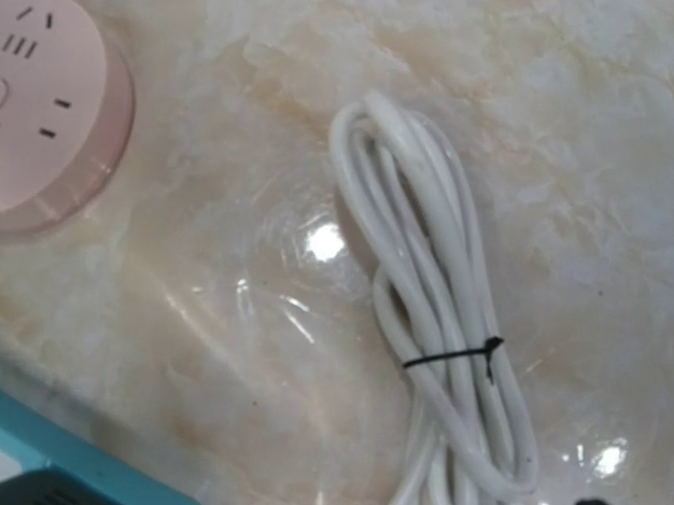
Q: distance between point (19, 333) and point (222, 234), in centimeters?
Best guess: 9.4 centimetres.
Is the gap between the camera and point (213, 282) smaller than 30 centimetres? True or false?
True
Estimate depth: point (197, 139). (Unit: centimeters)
I'd estimate 21.7 centimetres.
